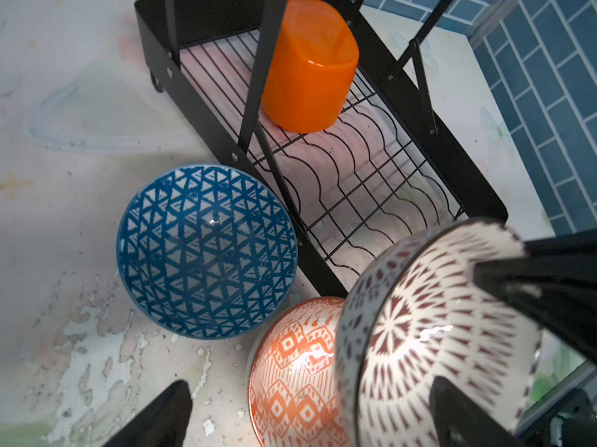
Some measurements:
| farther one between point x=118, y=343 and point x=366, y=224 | point x=366, y=224 |
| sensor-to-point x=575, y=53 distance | 503 millimeters |
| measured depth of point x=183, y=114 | 304 millimeters |
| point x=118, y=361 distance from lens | 208 millimeters |
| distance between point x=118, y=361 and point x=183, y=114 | 244 millimeters |
